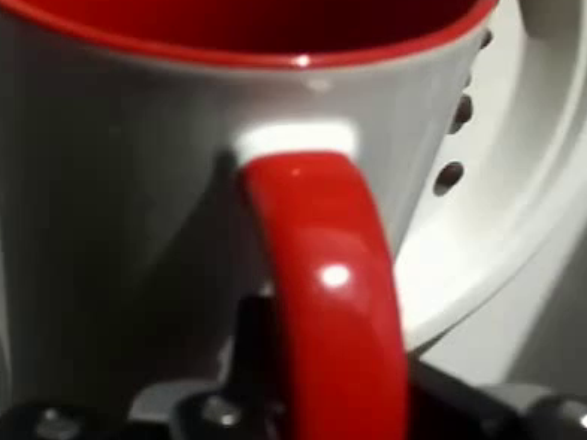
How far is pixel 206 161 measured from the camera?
139 millimetres

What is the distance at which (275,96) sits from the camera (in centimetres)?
13.6

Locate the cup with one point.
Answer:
(100,182)

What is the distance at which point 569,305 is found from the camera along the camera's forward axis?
0.444 m

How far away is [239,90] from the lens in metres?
0.134

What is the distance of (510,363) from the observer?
0.443 m

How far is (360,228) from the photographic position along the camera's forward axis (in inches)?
5.28

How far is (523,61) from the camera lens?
39.1 centimetres
